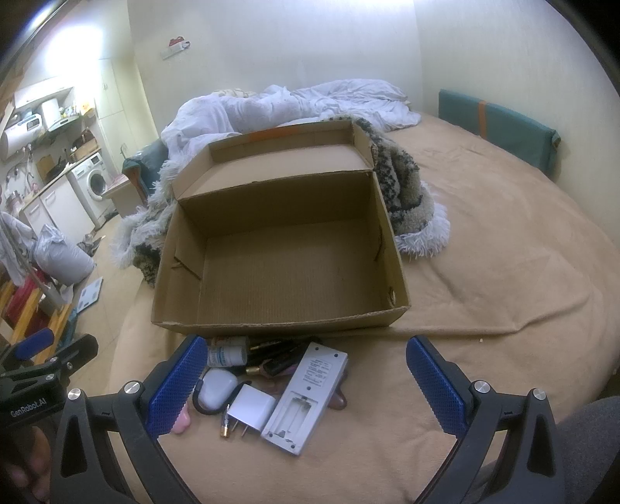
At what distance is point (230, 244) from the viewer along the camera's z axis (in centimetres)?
38.3

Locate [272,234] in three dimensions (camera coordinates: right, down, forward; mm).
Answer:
(-58, -56, 380)

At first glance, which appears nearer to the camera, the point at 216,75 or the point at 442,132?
the point at 442,132

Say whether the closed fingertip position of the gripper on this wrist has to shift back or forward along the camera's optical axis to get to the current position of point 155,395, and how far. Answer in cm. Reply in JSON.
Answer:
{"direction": "back", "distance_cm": 6.9}

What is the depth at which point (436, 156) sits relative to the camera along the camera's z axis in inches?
27.15

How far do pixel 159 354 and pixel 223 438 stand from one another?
16.3cm

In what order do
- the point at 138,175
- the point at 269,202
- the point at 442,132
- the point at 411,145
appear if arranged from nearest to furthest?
1. the point at 269,202
2. the point at 138,175
3. the point at 411,145
4. the point at 442,132

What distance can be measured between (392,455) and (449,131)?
1.35 metres

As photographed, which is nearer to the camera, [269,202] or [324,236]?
[269,202]

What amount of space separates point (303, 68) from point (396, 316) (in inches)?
69.31

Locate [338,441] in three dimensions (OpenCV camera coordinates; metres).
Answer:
(0.031, 0.178, 0.199)

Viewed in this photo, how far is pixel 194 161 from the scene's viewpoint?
1.177 ft

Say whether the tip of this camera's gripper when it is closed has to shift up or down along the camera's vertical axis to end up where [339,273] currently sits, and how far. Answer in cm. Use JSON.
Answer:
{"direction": "up", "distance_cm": 3.0}

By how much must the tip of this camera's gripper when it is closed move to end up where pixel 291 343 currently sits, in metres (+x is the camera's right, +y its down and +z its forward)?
(-0.022, 0.053, 0.149)

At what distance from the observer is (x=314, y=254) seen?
1.167ft

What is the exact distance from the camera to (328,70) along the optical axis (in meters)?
1.25

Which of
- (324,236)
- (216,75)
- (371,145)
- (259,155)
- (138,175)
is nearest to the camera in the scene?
(371,145)

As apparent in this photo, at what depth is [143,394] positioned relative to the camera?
5.9cm

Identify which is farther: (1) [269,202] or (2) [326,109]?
(2) [326,109]

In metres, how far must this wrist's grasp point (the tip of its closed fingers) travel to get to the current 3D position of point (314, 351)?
0.13

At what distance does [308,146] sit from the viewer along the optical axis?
409mm

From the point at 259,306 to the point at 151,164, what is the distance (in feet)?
1.74

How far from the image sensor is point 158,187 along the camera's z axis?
0.44 meters

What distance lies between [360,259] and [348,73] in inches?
66.38

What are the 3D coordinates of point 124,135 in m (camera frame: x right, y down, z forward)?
(-2.558, -1.869, 2.178)

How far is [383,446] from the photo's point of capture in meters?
0.19

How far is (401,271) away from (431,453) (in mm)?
200
